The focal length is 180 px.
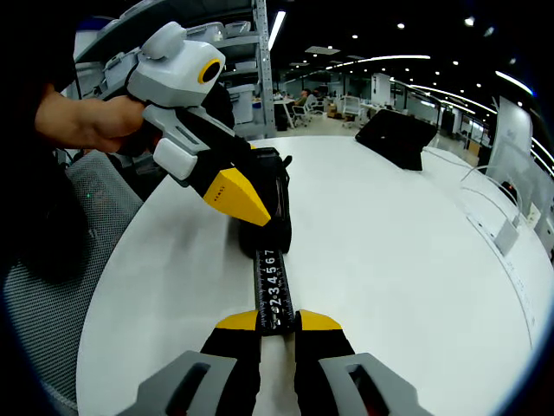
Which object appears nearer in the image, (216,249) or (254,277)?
(254,277)

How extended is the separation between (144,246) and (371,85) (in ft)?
20.166

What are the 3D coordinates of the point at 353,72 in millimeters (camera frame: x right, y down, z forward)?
(2328, -4675, 4000)

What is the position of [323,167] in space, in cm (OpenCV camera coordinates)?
(8.3, -10.1, 33.3)

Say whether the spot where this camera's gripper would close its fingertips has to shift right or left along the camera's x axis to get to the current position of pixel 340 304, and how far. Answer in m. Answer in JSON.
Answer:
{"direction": "right", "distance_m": 0.046}

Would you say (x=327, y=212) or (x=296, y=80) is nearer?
(x=327, y=212)

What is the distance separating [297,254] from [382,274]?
0.285 ft

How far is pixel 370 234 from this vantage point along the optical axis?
192 mm

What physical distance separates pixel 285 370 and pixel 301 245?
0.121m

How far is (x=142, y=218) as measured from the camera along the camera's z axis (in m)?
0.245

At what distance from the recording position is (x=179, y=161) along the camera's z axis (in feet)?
0.341

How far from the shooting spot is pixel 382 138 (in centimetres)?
39.9

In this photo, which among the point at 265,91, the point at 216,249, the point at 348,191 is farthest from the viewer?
the point at 265,91

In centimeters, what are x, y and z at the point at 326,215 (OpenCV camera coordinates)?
(5.8, -0.7, 22.2)

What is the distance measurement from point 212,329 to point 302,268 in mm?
97

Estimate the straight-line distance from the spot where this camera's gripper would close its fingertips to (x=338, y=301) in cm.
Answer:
4.6

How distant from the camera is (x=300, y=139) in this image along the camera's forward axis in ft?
1.627

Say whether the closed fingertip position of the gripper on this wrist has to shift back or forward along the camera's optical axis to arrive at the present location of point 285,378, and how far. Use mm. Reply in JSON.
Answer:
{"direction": "back", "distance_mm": 35}

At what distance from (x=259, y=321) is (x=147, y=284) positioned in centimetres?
14.1

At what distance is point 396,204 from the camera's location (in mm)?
235

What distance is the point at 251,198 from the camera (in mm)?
128

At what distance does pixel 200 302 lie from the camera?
139 millimetres

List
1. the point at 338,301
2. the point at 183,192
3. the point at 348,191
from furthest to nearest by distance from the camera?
the point at 183,192 > the point at 348,191 > the point at 338,301

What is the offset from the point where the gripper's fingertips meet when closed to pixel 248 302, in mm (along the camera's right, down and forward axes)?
(-30, 6, 15)

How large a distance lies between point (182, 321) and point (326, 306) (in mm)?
123

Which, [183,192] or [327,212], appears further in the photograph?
[183,192]

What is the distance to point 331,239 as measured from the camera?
19.0 centimetres
